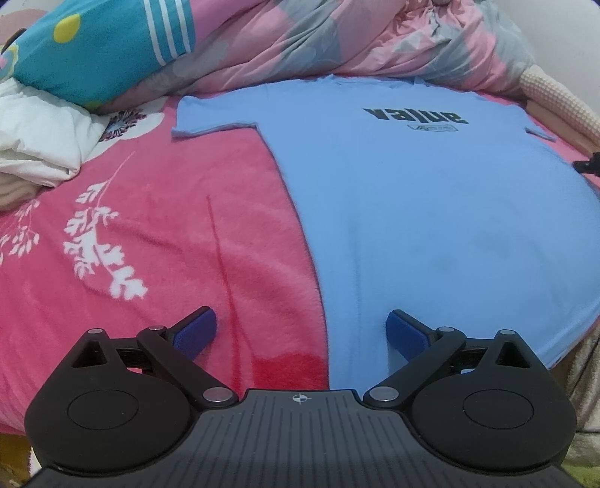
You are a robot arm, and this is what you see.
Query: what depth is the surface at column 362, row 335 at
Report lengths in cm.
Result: 13.7 centimeters
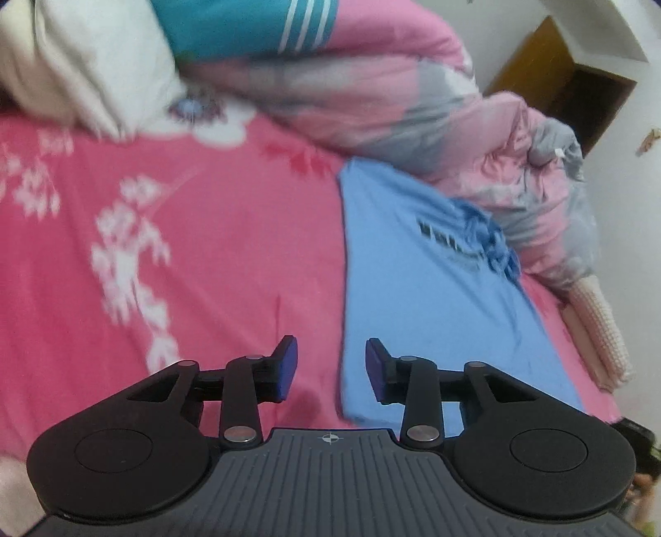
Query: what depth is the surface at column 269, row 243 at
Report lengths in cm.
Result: 25.7 centimeters
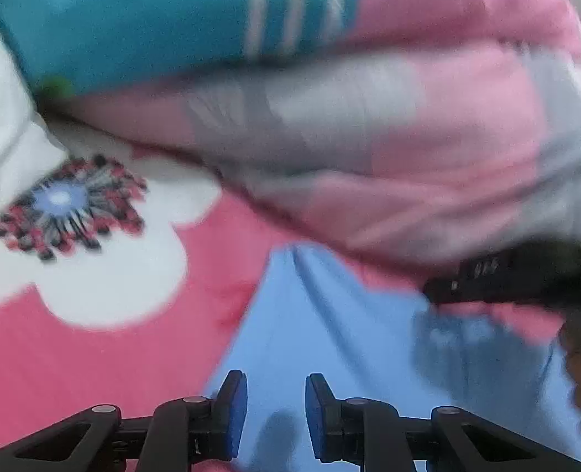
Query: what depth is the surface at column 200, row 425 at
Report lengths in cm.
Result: 9.5 centimeters
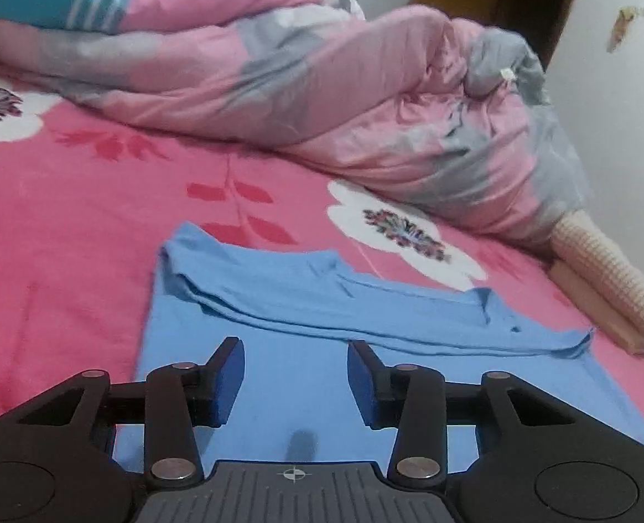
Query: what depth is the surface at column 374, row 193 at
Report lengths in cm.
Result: 64.0 centimeters
